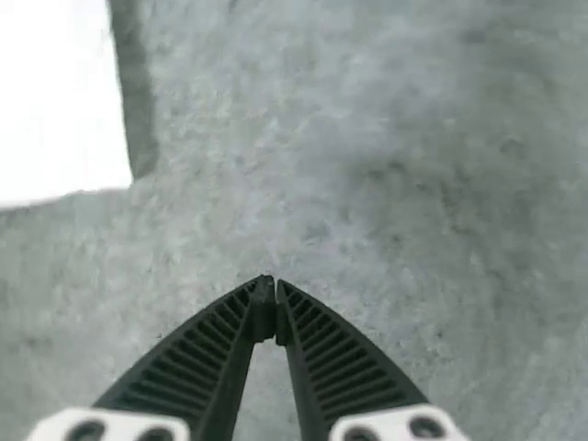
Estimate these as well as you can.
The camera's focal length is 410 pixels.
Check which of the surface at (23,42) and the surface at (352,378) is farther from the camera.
surface at (23,42)
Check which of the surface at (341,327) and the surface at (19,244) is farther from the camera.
surface at (19,244)
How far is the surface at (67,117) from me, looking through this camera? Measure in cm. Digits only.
18.7
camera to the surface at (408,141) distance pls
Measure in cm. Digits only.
18.9
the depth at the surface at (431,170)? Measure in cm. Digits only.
19.0
